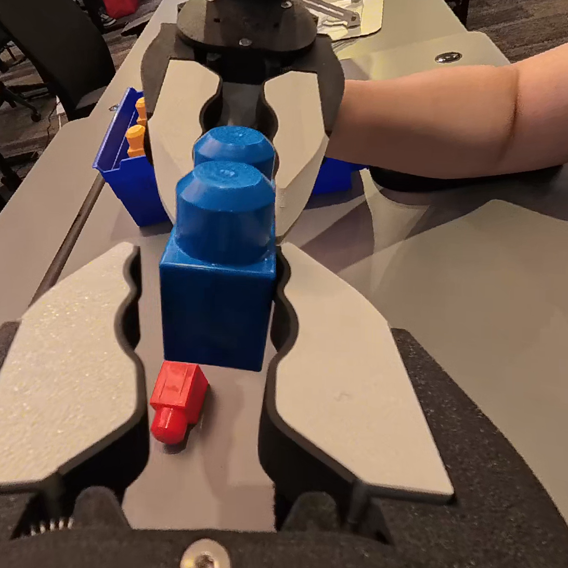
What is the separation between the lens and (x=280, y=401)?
77mm

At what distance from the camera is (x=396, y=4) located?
92.8 centimetres

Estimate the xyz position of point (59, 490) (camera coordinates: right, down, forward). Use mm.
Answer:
(-34, 31, 58)

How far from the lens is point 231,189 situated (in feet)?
0.334

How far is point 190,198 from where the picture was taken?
102 millimetres

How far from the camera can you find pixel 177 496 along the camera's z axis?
0.297 metres

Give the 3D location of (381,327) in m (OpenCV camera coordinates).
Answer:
(0.020, 0.009, 0.099)

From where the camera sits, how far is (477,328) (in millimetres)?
362

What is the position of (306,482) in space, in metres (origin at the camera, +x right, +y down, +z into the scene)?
(0.003, 0.033, 0.072)

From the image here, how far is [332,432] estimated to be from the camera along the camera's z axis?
7.3 cm

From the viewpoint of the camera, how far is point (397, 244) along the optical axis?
0.433 meters

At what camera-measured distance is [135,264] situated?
4.39 inches

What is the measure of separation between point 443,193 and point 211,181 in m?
0.410
